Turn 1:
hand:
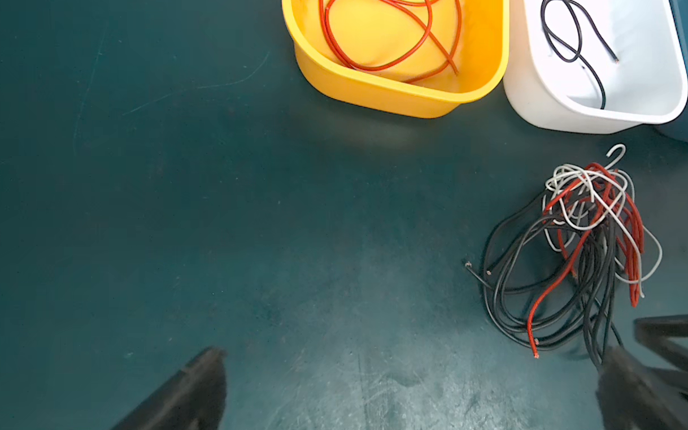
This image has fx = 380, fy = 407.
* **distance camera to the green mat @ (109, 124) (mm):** 276
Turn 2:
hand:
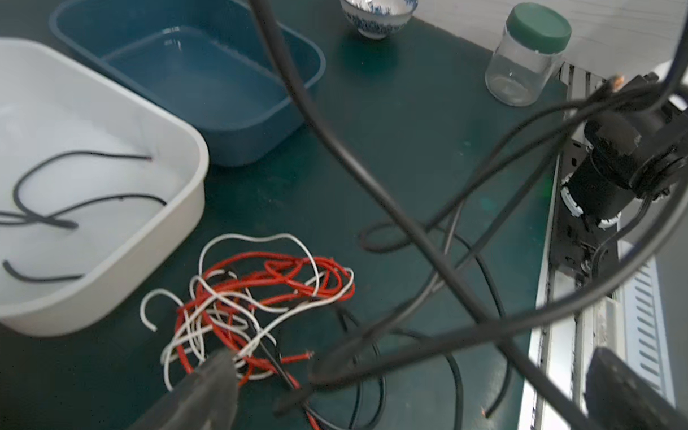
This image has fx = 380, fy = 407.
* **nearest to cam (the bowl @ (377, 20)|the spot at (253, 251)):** spot at (253, 251)
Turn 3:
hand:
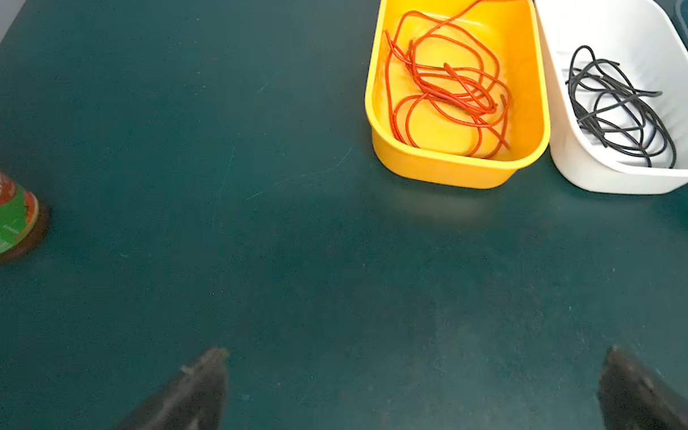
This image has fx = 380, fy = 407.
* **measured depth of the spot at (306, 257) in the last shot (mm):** 331
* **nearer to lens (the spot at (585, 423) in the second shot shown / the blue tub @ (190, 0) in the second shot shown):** spot at (585, 423) in the second shot shown
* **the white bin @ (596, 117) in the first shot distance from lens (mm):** 262
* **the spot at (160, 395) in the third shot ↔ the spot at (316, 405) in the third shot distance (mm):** 226
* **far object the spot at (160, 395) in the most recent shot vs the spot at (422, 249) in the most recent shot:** spot at (422, 249) in the most recent shot
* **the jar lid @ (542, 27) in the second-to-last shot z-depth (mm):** 410
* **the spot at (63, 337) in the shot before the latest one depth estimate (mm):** 307
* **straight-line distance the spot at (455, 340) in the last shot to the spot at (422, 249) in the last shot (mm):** 72
